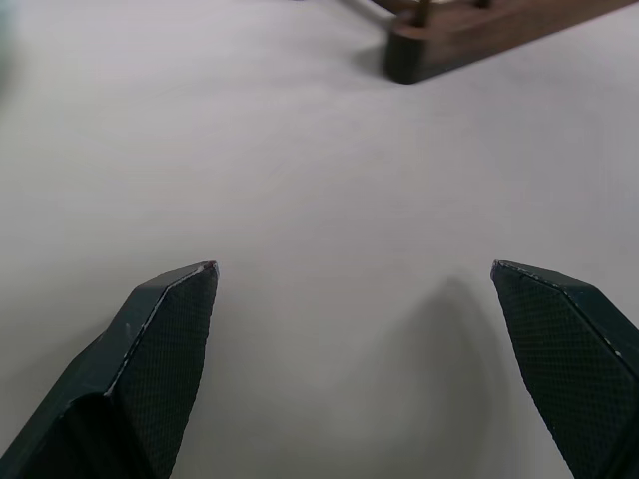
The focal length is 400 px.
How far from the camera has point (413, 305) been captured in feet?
0.352

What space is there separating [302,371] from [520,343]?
50 mm

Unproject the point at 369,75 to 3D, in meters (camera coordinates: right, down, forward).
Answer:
(0.022, -0.073, 0.174)

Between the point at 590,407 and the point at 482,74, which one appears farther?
the point at 482,74

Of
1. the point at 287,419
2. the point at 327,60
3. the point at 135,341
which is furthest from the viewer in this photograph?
the point at 327,60

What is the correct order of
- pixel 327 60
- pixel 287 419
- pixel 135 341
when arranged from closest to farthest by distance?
pixel 135 341
pixel 287 419
pixel 327 60

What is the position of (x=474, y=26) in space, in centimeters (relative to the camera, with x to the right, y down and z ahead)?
(6.9, -9.6, 17.4)

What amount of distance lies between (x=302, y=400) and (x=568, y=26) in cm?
24.0

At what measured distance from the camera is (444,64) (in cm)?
17.9

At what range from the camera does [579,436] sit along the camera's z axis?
67 millimetres

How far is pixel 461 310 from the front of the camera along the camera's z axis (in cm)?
10.7

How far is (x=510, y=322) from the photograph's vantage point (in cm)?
9.1

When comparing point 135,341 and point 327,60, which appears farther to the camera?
point 327,60

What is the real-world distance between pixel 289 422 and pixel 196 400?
0.070 feet

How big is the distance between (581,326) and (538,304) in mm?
14

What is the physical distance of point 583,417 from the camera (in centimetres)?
6.7

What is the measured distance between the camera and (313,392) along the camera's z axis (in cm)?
9.3

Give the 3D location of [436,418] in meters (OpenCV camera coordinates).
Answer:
(0.027, 0.042, 0.091)

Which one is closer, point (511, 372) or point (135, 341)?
point (135, 341)

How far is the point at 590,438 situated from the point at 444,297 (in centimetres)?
5.0

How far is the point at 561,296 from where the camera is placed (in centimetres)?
7.4

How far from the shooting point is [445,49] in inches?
6.79

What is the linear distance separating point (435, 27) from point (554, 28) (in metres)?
0.087
